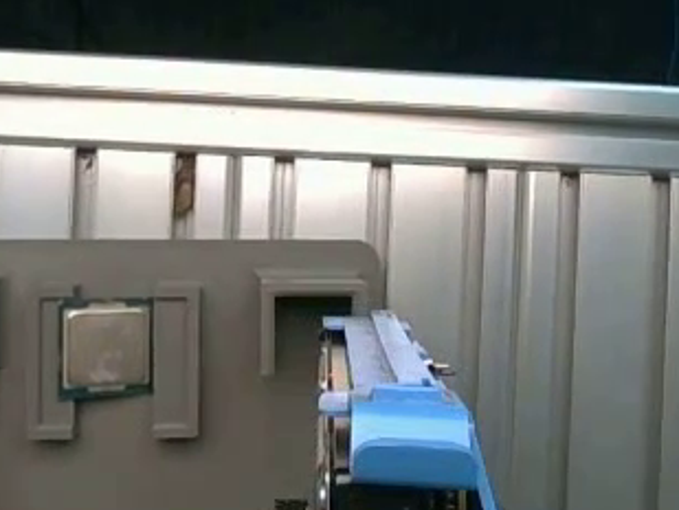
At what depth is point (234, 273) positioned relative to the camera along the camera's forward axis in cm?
34.6

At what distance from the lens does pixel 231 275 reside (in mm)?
346

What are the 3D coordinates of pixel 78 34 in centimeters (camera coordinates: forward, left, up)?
(116.0, 35.4, 29.9)

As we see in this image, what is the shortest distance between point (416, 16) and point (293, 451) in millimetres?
947

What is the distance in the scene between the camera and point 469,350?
14.39 inches

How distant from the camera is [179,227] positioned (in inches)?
13.90

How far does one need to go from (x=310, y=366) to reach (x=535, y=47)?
968 mm

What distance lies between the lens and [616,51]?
1220 millimetres

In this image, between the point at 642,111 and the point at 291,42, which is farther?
the point at 291,42

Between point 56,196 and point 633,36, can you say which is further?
point 633,36

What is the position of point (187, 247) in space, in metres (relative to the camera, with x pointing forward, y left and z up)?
(0.346, 0.060, 0.003)

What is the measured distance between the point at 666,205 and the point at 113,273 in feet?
0.762

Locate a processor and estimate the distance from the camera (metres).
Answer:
(106, 350), 0.336 metres

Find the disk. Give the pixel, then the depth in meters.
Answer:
(407, 508), 0.121 meters

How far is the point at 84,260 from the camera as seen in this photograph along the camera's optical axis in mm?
342

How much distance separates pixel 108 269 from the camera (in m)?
0.342

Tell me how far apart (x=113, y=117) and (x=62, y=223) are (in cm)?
4.7

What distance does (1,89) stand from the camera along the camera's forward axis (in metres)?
0.347
